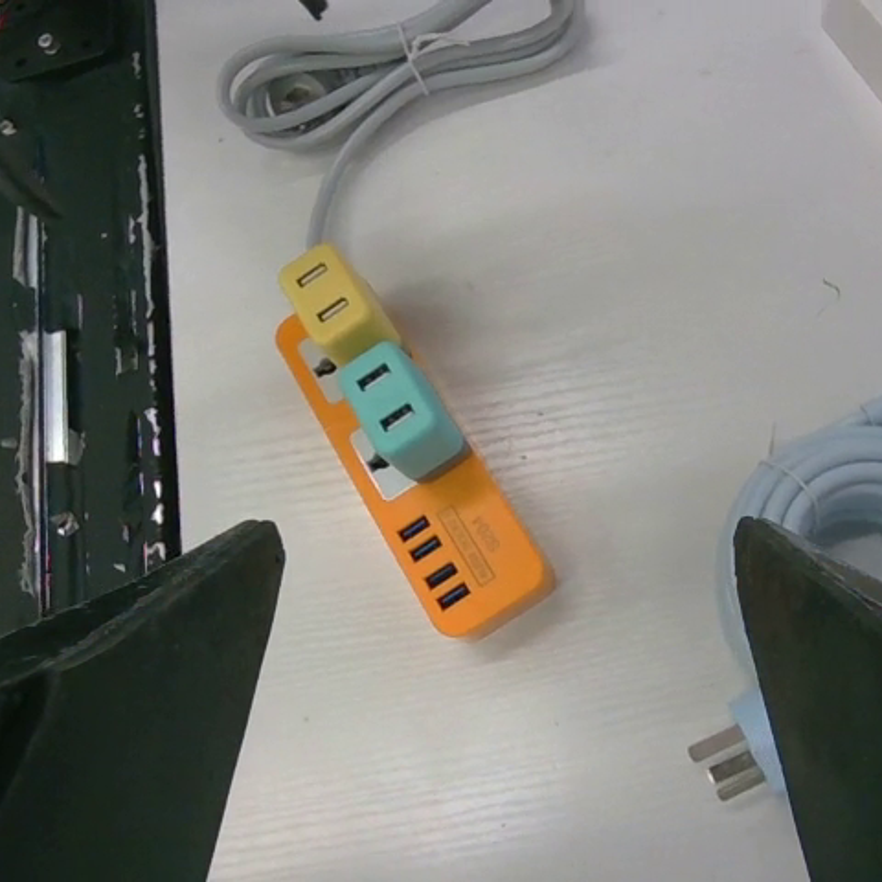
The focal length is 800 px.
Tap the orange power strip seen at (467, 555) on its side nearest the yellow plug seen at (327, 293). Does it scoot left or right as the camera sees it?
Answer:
right
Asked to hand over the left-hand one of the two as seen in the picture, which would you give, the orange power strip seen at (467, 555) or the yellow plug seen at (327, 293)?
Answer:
the yellow plug
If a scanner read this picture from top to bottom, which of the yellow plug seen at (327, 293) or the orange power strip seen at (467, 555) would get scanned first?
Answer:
the yellow plug
